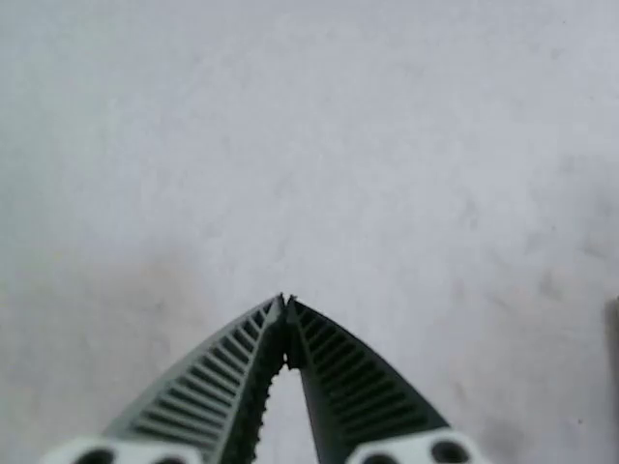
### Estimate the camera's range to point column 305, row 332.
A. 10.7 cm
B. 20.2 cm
A.

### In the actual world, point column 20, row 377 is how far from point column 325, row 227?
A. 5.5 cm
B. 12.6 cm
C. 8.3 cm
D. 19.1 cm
B.

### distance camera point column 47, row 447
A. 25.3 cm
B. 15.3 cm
B.

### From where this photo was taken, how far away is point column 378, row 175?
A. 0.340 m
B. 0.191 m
B.

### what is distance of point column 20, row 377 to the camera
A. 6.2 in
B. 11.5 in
A.

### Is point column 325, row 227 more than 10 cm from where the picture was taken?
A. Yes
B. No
A.

